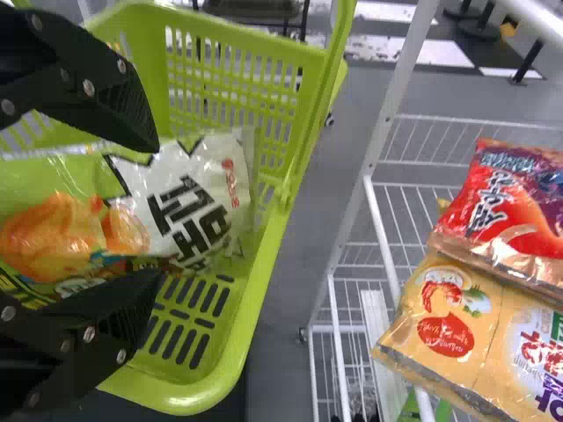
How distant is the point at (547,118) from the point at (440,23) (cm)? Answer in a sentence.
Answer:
The Euclidean distance from the point at (440,23) to the point at (547,118) measures 128.7 cm.
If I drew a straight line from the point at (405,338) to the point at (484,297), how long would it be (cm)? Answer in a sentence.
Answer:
The Euclidean distance from the point at (405,338) to the point at (484,297) measures 8.1 cm.
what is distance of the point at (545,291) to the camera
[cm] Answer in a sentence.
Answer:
From where the picture was taken, the point at (545,291) is about 29.6 cm away.
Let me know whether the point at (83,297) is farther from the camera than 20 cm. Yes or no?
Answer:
no
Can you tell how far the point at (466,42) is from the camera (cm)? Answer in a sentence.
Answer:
The point at (466,42) has a depth from the camera of 249.3 cm.
